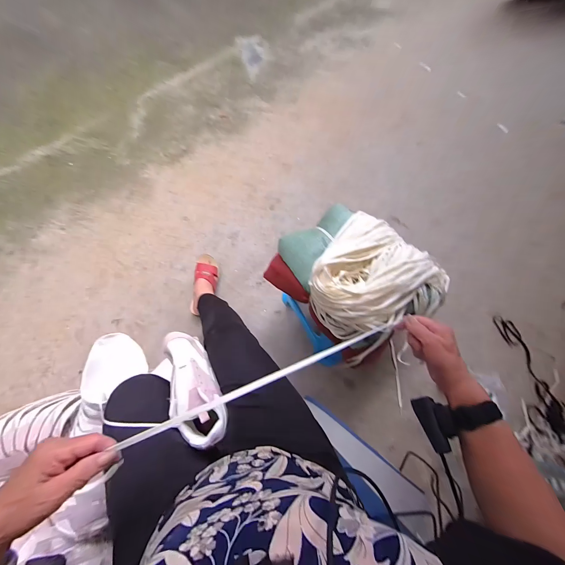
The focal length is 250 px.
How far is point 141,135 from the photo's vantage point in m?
1.323

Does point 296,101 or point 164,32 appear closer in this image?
point 296,101

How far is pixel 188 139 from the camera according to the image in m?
1.328

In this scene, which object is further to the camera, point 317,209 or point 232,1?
point 232,1

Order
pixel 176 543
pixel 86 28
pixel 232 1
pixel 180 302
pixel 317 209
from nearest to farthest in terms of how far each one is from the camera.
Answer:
pixel 176 543, pixel 180 302, pixel 317 209, pixel 86 28, pixel 232 1

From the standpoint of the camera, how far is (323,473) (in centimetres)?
37.9

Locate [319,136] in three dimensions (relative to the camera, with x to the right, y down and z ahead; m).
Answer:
(0.196, -0.770, 1.323)

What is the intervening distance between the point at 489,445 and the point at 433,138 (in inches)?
55.11

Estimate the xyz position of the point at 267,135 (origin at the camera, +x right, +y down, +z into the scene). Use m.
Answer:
(-0.078, -0.774, 1.320)

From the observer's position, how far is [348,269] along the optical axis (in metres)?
0.577

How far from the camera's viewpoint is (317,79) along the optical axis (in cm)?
147.9

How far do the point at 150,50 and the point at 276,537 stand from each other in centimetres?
237.8

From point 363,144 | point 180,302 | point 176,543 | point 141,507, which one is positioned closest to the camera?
point 176,543

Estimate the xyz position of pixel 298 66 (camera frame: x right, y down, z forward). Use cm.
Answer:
(9.7, -131.6, 152.8)

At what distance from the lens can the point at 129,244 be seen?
103.8 centimetres

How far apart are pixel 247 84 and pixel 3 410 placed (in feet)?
5.939

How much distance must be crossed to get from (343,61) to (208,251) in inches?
59.93

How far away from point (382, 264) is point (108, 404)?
0.623 metres

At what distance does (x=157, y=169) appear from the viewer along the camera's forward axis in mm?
1227

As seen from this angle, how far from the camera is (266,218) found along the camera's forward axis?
1099mm

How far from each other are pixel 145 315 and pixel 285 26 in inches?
84.16

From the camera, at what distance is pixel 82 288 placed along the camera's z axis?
0.953m
